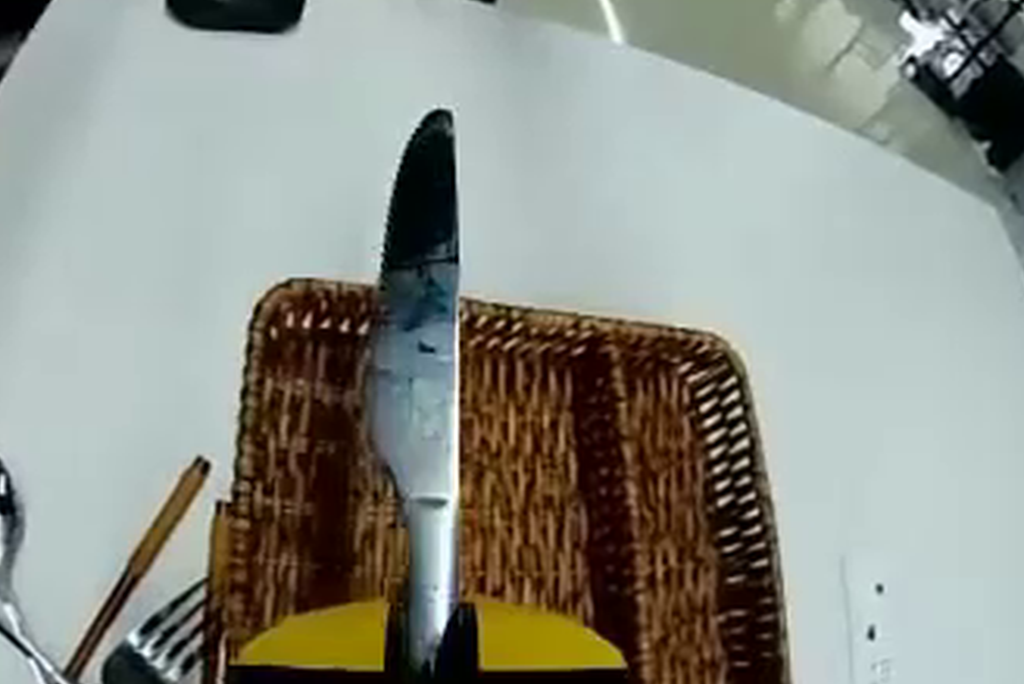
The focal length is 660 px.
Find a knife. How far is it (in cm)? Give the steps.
Position in the image: (416, 342)
Edge pixels: (366, 393), (457, 393)
Size in the image = 457 − 366 = 91 px
Real size ≈ 1.7 cm
Depth = focal length × real size / size in the image = 660 × 1.7 / 91 = 12.3 cm
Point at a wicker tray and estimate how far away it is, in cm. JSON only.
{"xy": [616, 507], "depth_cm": 29.2}
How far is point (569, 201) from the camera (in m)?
0.430
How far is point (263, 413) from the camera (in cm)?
30.2
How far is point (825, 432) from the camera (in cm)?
39.5
